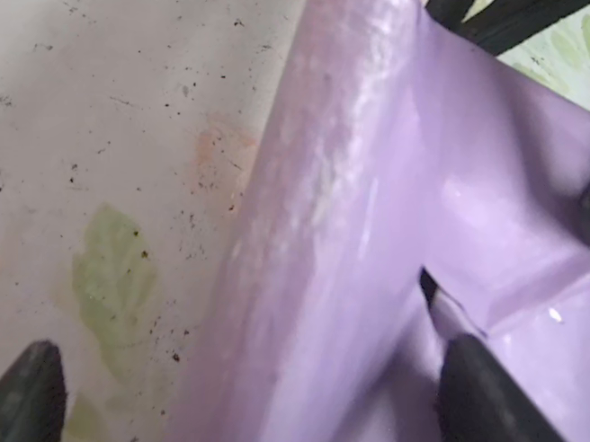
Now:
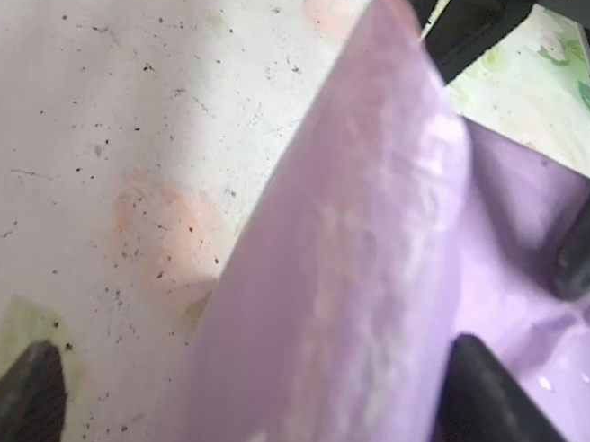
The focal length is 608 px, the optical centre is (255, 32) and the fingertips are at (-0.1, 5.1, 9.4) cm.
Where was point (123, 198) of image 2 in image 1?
[205, 135]
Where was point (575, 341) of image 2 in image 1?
out of view
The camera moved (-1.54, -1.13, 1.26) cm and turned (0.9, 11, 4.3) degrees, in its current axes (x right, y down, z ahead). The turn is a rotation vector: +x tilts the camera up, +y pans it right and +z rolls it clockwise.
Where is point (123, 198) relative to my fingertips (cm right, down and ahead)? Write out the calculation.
Same point in image 1: (205, 135)
Lens distortion: small, but non-square pixels can throw off triangulation
Depth by eye: about 22.6 cm
Right of the camera: about -4.9 cm
Down from the camera: about 5.8 cm
From the fingertips = (right, down, depth) - fingertips = (-4.9, 5.8, 22.6) - (-0.1, 5.1, 9.4) = (-4.8, 0.7, 13.2) cm
Between the fingers? no
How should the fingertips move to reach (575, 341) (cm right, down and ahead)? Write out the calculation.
Same point in image 1: out of view, so can't triangulate
Depth by eye: about 11.3 cm
Right of the camera: about 6.0 cm
Down from the camera: about 5.4 cm
From the fingertips = (right, down, depth) - fingertips = (6.0, 5.4, 11.3) - (-0.1, 5.1, 9.4) = (6.1, 0.3, 1.9) cm
Between the fingers? no
